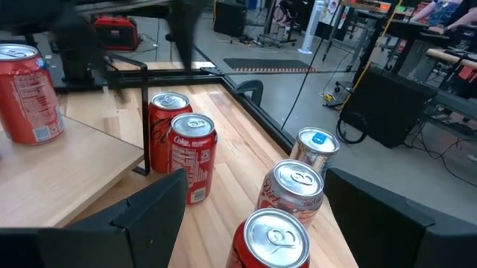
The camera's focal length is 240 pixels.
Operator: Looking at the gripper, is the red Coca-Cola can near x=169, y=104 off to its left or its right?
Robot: Should be left.
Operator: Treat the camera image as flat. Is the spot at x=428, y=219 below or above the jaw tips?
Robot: In the camera image, the spot at x=428, y=219 is below the jaw tips.
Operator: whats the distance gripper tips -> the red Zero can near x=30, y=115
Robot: Around 33.9 cm, I'd say.
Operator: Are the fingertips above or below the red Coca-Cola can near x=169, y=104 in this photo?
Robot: The fingertips appear below the red Coca-Cola can near x=169, y=104 in the photo.
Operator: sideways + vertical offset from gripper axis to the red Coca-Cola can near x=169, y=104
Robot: Move the gripper 10.5 cm left and 2.2 cm down.
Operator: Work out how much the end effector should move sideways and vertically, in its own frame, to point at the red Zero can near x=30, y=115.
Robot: Aligning the claw with the red Zero can near x=30, y=115 in gripper coordinates takes 27.3 cm left and 2.8 cm down.
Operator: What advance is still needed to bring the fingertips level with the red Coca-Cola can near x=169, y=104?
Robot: Roughly 23.3 cm ahead of the tips.
